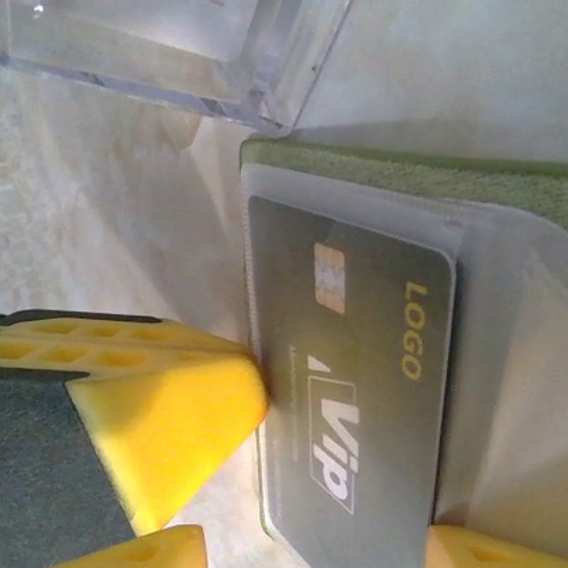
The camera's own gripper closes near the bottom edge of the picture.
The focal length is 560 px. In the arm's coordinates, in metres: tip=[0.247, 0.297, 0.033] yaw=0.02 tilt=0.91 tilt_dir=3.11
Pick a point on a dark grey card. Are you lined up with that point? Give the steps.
Dark grey card: pixel (358, 423)
Spot straight below the gripper: (380, 517)
Gap right in the image ≈ -0.007 m
Gap up in the image ≈ 0.017 m
Image right, in the arm's axes = (cos(yaw), sin(yaw)) = (cos(0.02), sin(0.02)) = (1.000, 0.020)
Image up, in the arm's axes = (-sin(yaw), cos(yaw)) = (-0.020, 1.000)
Move = gap right × image right + gap up × image up = -0.007 × (1.000, 0.020) + 0.017 × (-0.020, 1.000) = (-0.007, 0.017) m
Target = tip + move = (0.247, 0.297) + (-0.007, 0.017) = (0.240, 0.314) m
Distance to move = √((-0.007)² + 0.017²) = 0.018 m
Lined up (within 0.02 m)? 0.018 < 0.02, so yes
